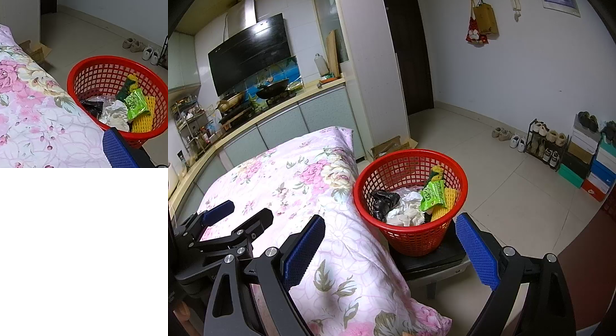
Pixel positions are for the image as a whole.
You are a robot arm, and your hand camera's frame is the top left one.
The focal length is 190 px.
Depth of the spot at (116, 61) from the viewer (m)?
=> 0.420
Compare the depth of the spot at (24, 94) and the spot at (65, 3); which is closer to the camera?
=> spot at (24, 94)
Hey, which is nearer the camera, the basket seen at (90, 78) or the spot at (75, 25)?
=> basket seen at (90, 78)
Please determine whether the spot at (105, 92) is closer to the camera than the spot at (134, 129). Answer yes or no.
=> No.
